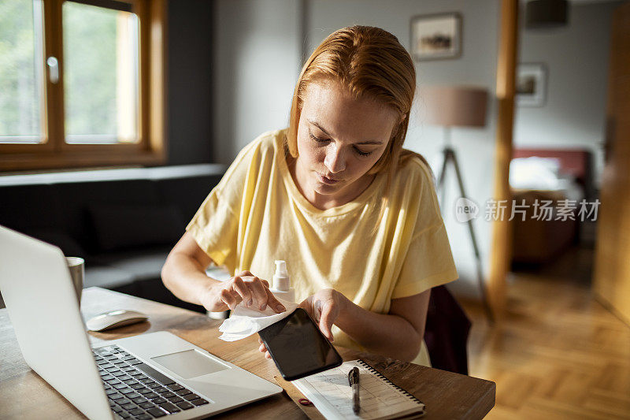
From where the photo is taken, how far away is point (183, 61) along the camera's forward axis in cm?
448

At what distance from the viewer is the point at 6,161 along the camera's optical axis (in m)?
3.35

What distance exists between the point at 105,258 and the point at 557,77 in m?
6.05

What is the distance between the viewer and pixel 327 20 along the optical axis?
430 cm

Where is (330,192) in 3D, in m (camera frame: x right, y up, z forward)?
(0.03, 0.03, 1.08)

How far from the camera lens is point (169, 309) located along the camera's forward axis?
4.03ft

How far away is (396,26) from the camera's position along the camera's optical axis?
13.1ft

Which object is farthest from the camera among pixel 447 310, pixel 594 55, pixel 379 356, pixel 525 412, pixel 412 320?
pixel 594 55

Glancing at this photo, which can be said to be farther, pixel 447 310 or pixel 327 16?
pixel 327 16

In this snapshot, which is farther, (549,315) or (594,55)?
(594,55)

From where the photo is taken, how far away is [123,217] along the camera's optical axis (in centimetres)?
327

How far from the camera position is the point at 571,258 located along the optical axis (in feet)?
18.6

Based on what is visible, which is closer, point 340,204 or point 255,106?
point 340,204

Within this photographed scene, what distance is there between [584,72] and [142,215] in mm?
5776

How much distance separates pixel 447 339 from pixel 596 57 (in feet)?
21.5

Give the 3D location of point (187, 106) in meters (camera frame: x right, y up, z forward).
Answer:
(-1.00, 0.81, 4.58)

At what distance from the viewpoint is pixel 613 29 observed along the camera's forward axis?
3.87 meters

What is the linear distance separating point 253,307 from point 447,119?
2.88m

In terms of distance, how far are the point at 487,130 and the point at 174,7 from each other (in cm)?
247

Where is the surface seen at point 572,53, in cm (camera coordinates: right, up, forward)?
(311, 188, 702)

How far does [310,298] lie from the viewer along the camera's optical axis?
2.96 ft

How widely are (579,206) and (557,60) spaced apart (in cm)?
197

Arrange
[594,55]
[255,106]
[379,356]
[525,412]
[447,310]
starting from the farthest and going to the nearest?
[594,55] > [255,106] > [525,412] > [447,310] > [379,356]
